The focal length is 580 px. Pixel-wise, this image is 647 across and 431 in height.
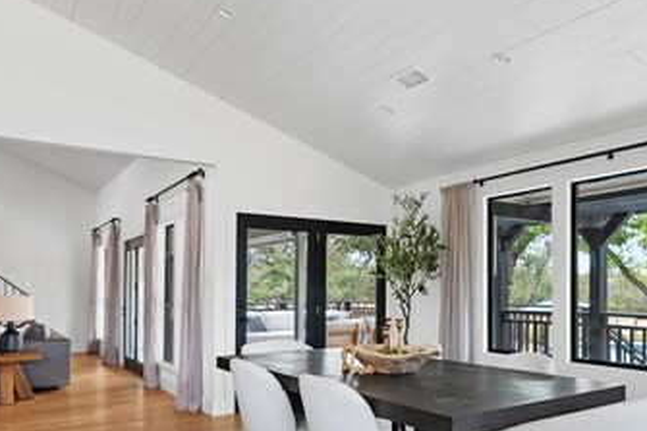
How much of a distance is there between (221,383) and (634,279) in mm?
3934

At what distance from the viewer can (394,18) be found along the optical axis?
384cm

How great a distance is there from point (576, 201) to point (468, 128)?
1.13 metres

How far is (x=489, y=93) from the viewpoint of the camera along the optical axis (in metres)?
4.27

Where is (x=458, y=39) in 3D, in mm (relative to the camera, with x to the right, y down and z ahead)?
(897, -1130, 3809)

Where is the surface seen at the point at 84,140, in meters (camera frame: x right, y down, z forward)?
(-1.92, -0.58, 5.40)

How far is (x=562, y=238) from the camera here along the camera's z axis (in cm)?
472

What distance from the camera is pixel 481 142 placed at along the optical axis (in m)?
5.12

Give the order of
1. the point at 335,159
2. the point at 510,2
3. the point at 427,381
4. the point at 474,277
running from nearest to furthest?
the point at 427,381 < the point at 510,2 < the point at 474,277 < the point at 335,159

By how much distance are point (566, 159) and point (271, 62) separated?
2.56 m

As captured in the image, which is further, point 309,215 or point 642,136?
point 309,215

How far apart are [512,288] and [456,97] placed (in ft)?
6.62

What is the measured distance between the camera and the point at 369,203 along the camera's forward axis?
6760mm

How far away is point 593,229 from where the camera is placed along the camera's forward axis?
4.63 m

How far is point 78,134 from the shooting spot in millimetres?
5391

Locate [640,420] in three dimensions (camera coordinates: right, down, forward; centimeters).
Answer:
(107, 69, 172)

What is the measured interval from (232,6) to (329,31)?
2.32 ft

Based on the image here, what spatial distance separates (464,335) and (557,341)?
3.32 feet

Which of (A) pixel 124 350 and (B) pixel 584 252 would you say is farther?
(A) pixel 124 350

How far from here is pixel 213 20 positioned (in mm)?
4744

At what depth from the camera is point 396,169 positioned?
6301 millimetres

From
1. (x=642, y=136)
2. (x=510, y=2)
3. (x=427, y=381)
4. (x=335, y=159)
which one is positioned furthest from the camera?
(x=335, y=159)

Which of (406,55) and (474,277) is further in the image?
(474,277)
